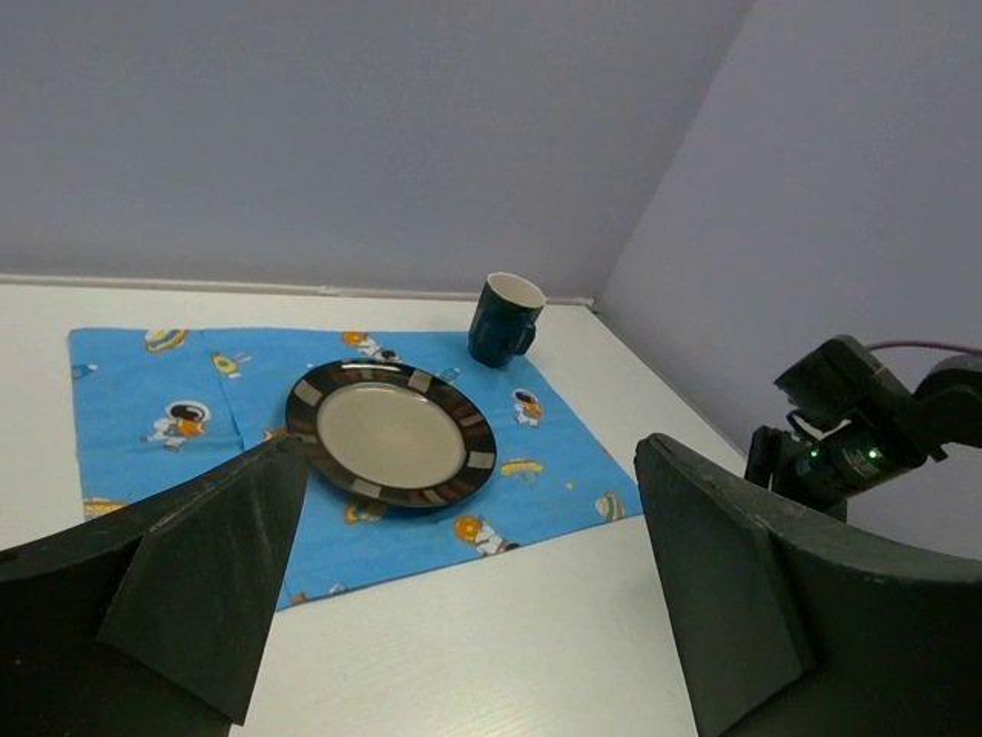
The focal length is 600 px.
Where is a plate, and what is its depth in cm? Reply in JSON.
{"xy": [393, 436], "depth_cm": 63.2}
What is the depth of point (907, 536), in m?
0.777
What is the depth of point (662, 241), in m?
1.061
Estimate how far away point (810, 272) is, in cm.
85.8
